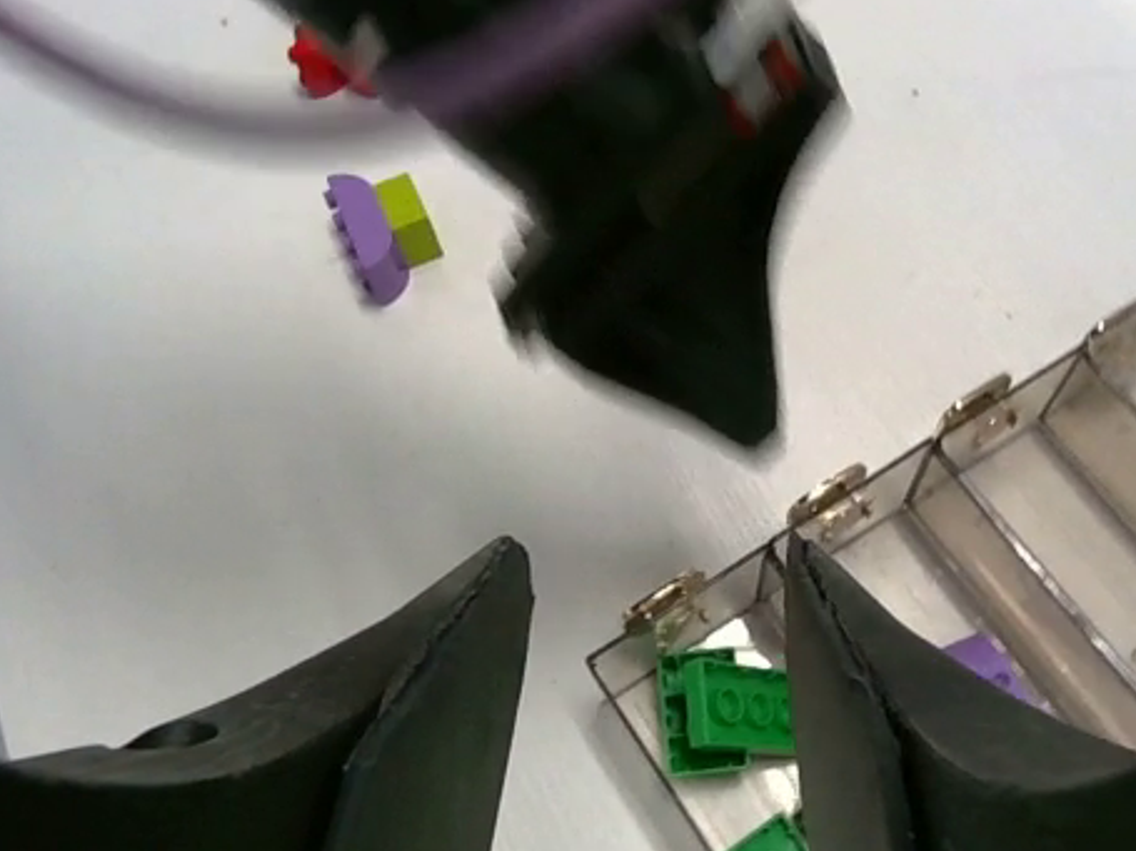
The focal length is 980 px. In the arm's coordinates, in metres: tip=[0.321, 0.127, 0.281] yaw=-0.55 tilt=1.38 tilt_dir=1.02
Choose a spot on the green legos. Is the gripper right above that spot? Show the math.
Green legos: at (747, 714)
Going straight down, the gripper lands at: (667, 813)
Error right in the image ≈ 0.029 m
Error up in the image ≈ 0.031 m
Image right, in the arm's axes = (cos(yaw), sin(yaw)) = (cos(-0.55), sin(-0.55)) = (0.853, -0.523)
Image up, in the arm's axes = (-sin(yaw), cos(yaw)) = (0.523, 0.853)
Move = error right × image right + error up × image up = 0.029 × (0.853, -0.523) + 0.031 × (0.523, 0.853) = (0.041, 0.011) m
Goal = tip + move = (0.321, 0.127) + (0.041, 0.011) = (0.362, 0.138) m
Length of the move = √(0.041² + 0.011²) = 0.042 m
Lined up (within 0.02 m)? 0.042 ≥ 0.02, so no
